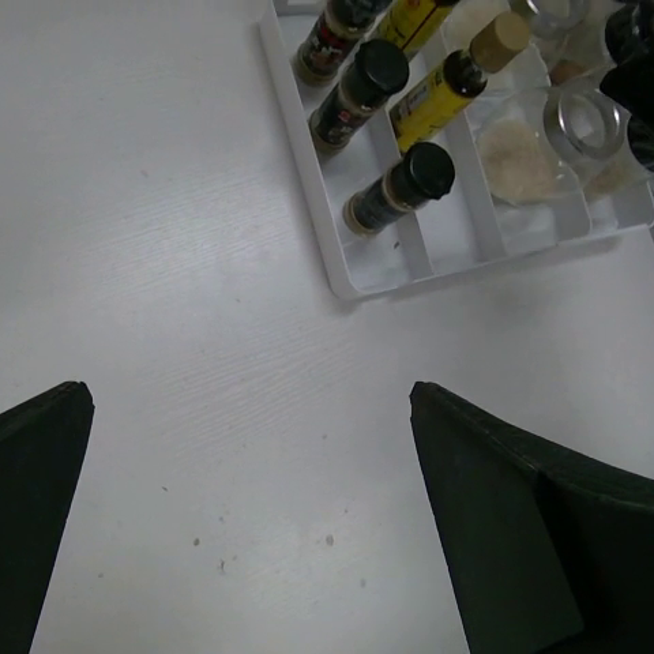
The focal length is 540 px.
Operator: How much is the width of the black-capped bottle at (420, 177), in cm? Reply in plain English.
Robot: A grasp on the black-capped bottle at (420, 177) requires a jaw opening of about 3.4 cm.
Operator: How far is the slim bottle at (453, 85) away from the yellow label at (423, 112), in cm? Reply in plain English.
Robot: The direct distance between the slim bottle at (453, 85) and the yellow label at (423, 112) works out to 3.7 cm.
